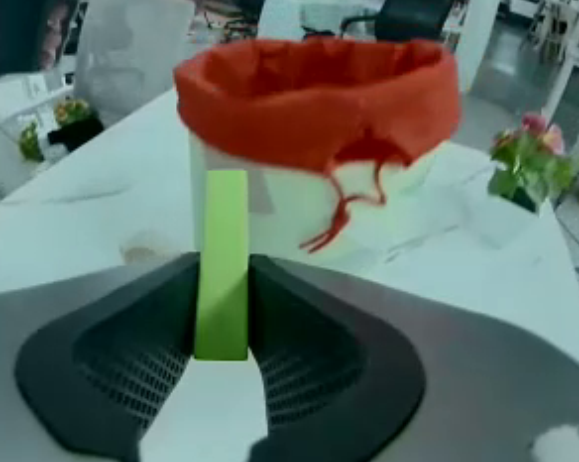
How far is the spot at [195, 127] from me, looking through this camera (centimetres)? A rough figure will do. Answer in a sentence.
The z-distance from the camera to the spot at [195, 127] is 15 cm.
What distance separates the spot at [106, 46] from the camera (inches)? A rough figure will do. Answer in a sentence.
The spot at [106, 46] lies at roughly 26 in from the camera.
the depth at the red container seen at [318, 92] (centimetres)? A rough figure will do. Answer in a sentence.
The red container seen at [318, 92] has a depth from the camera of 12 cm.
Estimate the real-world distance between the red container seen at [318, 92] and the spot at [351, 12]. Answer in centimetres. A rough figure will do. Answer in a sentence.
Taking depth into account, the red container seen at [318, 92] and the spot at [351, 12] are 255 cm apart.
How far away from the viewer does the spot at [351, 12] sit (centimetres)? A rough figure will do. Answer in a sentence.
Measured from the camera, the spot at [351, 12] is 199 cm away.
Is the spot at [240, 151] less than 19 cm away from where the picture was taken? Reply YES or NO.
YES
